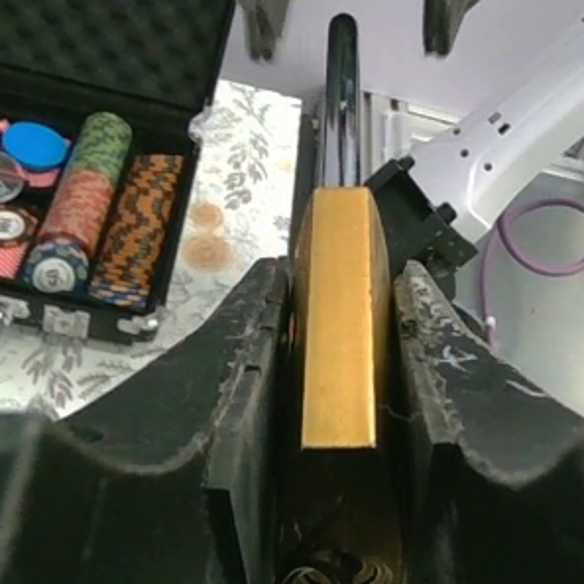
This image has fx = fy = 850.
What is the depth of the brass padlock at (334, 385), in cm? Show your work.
True size ~ 5.2 cm
Endpoints: (329, 187), (339, 562)
Size in pixels = sqrt((339 - 329)**2 + (562 - 187)**2) = 375 px
Distance = focal length * true size / size in pixels = 850 * 5.2 / 375 = 11.8 cm
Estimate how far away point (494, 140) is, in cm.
54.3
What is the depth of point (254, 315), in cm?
11.3
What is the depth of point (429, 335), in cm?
10.7
